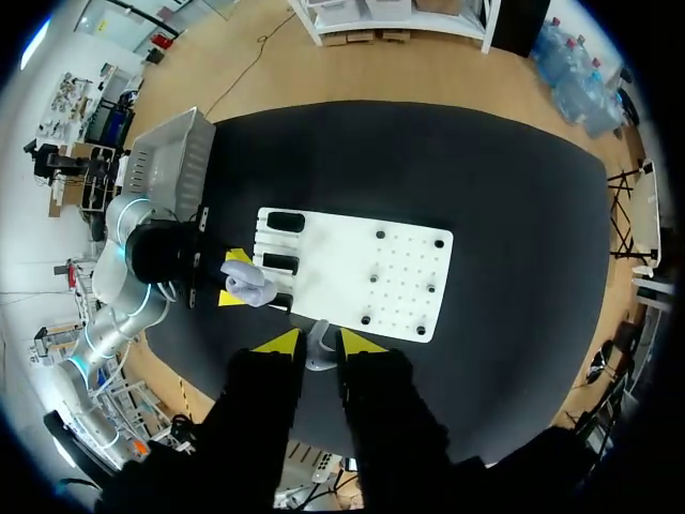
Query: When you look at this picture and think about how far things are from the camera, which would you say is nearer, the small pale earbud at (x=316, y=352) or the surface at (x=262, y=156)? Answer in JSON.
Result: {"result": "small pale earbud at (x=316, y=352)"}
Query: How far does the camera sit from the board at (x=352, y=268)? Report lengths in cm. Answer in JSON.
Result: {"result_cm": 31}
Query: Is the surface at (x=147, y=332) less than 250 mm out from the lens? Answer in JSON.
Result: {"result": false}
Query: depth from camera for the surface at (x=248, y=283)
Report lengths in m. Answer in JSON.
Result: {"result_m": 0.20}
